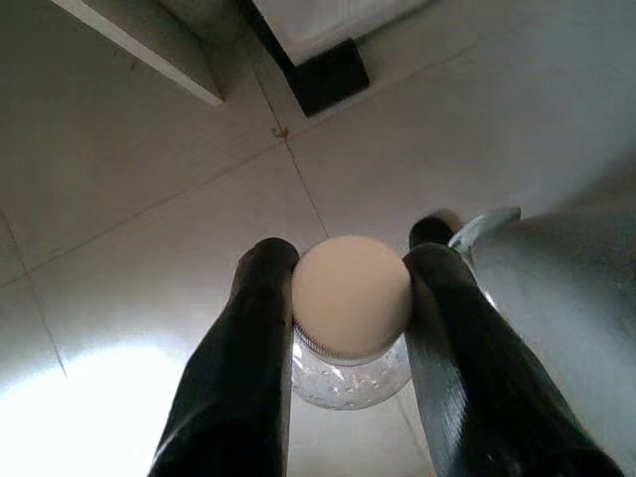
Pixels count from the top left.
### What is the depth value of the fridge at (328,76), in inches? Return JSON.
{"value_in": 24.2}

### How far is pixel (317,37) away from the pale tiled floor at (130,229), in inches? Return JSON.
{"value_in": 17.2}

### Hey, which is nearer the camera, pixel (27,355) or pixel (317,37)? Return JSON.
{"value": "pixel (317,37)"}

